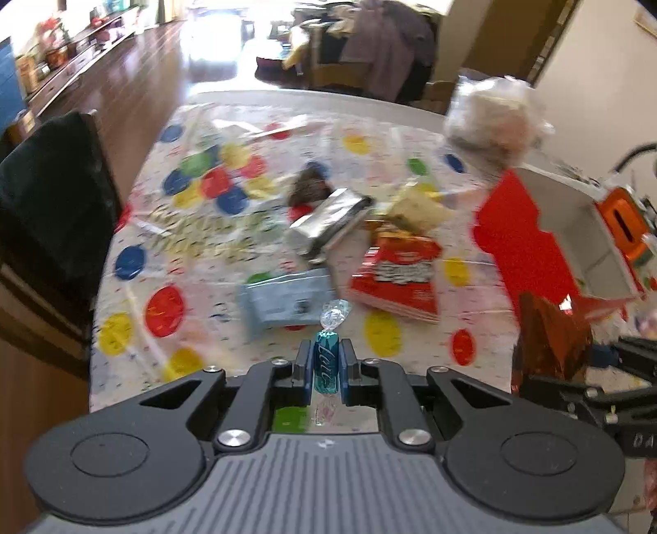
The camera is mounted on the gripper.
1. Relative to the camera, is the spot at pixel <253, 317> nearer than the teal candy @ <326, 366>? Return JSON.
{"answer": false}
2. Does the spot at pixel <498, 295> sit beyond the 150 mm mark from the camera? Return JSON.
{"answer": true}
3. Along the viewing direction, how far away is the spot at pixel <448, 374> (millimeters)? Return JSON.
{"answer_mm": 90}
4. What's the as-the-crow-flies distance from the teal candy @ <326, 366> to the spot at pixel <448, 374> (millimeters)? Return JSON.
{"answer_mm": 61}
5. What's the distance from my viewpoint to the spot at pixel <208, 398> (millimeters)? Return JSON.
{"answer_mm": 77}
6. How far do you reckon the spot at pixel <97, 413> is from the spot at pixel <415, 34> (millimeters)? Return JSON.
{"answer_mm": 2118}
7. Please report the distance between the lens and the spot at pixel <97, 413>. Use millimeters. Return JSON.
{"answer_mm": 56}
